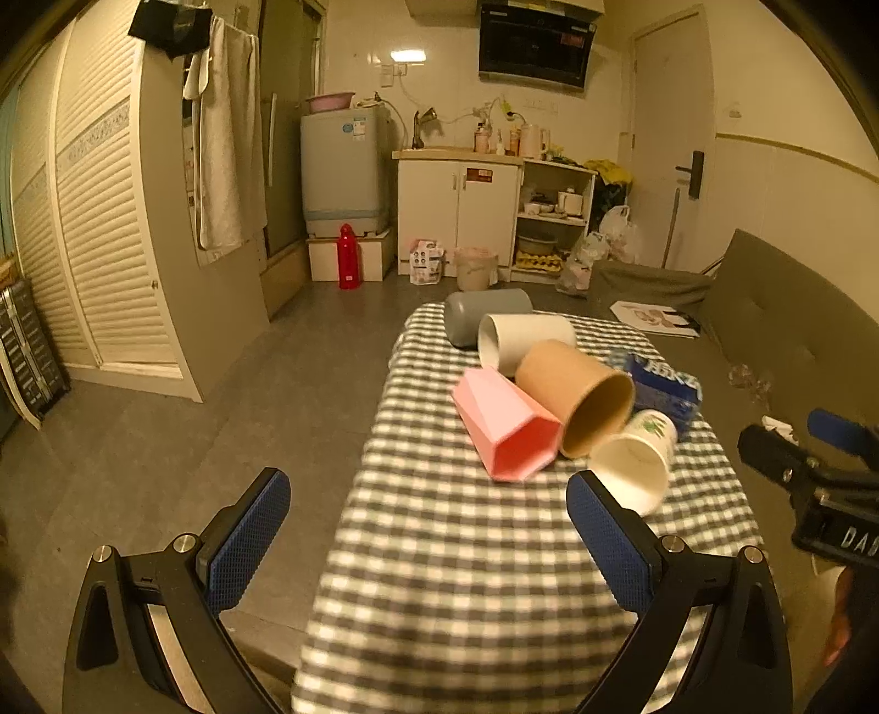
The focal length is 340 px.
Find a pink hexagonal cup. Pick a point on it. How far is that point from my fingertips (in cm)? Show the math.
Where the fingertips would meet: pixel (426, 464), depth ≈ 13.1 cm
Pink hexagonal cup: pixel (517, 437), depth ≈ 23.4 cm
Ahead = object depth - fingertip depth = 23.4 - 13.1 = 10.3 cm
Right of the fingertips ≈ 6.5 cm
Down from the fingertips ≈ 0.9 cm
Straight-line distance = sqrt(ahead^2 + right^2 + down^2) = sqrt(10.3^2 + 6.5^2 + 0.9^2) = 12.2 cm
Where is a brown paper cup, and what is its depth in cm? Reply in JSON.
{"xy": [556, 370], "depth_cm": 27.0}
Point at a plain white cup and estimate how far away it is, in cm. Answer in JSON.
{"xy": [505, 340], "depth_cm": 33.2}
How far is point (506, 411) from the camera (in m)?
0.24
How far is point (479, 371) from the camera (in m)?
0.30
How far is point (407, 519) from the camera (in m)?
0.23
